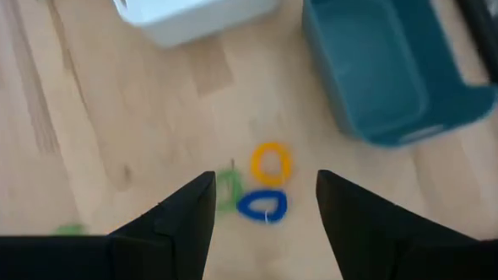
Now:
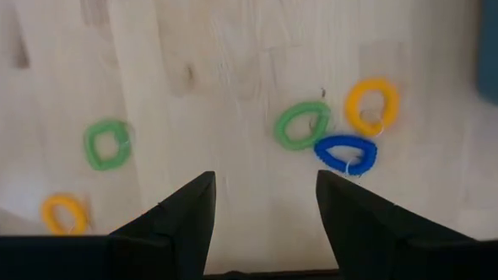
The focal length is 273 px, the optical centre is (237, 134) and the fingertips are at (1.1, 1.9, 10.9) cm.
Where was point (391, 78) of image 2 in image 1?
[279, 140]
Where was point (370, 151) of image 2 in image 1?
[281, 198]
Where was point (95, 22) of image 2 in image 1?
[49, 150]
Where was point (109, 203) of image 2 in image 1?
out of view
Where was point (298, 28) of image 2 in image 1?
[201, 120]
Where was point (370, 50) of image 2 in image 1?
[258, 124]
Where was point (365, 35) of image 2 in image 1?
[250, 115]
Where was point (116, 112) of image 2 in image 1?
[72, 217]
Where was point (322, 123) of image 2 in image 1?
[238, 186]
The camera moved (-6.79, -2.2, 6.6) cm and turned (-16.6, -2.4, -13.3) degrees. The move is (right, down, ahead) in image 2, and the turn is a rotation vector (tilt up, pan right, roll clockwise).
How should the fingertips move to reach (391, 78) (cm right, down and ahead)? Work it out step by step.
In image 1: (279, 140)
Lens distortion: small
Without the rotation = (279, 140) rotated by (16.6, 2.4, 13.3) degrees = (299, 71)
Disparity in x = 299 - 391 = -92 px
Pixels from centre = 299 - 237 = 62 px
Depth = (focal length × move right - pixels from centre × move ahead) / disparity = (273 × (-6.79) - 62 × 6.6) / (-92) = (-1853.67 - 409.2) / (-92) = -2262.87 / (-92) = 24.6 cm
Right of the camera = (x - centre x) × depth / focal length = (391 - 237) × 24.6 / 273 = 13.9 cm
Down from the camera = (y - centre y) × depth / focal length = (78 - 134) × 24.6 / 273 = -5.0 cm
Offset = (right, down, depth) - fingertips = (13.9, -5.0, 24.6) - (1.1, 1.9, 10.9) = (12.8, -6.9, 13.7) cm
If I closed now, would that point be between the fingertips? no
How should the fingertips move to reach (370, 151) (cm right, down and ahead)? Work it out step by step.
In image 1: (281, 198)
Lens distortion: small
Without the rotation = (281, 198) rotated by (16.6, 2.4, 13.3) degrees = (285, 128)
Disparity in x = 285 - 370 = -85 px
Pixels from centre = 285 - 237 = 48 px
Depth = (focal length × move right - pixels from centre × move ahead) / disparity = (273 × (-6.79) - 48 × 6.6) / (-85) = (-1853.67 - 316.8) / (-85) = -2170.47 / (-85) = 25.5 cm
Right of the camera = (x - centre x) × depth / focal length = (370 - 237) × 25.5 / 273 = 12.4 cm
Down from the camera = (y - centre y) × depth / focal length = (151 - 134) × 25.5 / 273 = 1.6 cm
Offset = (right, down, depth) - fingertips = (12.4, 1.6, 25.5) - (1.1, 1.9, 10.9) = (11.3, -0.3, 14.6) cm
If I closed now, would that point be between the fingertips? no
